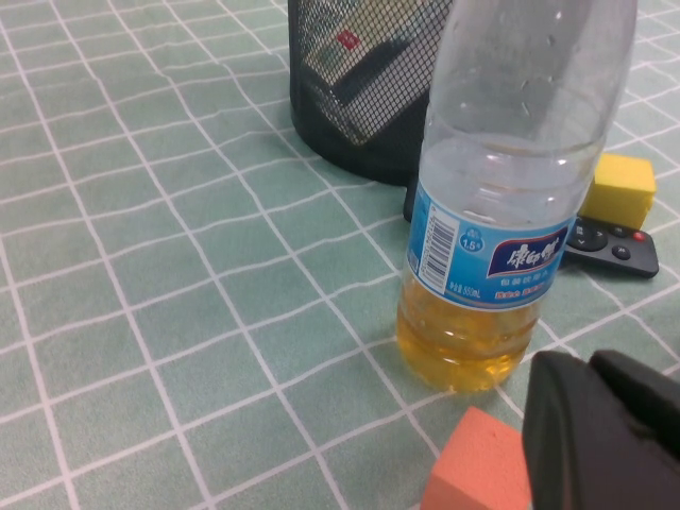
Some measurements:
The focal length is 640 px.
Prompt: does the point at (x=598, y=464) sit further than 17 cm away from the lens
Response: no

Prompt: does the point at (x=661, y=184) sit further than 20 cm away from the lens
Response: yes

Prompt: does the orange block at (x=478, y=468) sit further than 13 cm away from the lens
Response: yes

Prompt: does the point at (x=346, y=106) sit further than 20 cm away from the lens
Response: yes

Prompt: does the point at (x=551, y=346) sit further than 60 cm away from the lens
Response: no

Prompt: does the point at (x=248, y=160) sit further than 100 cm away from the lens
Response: no

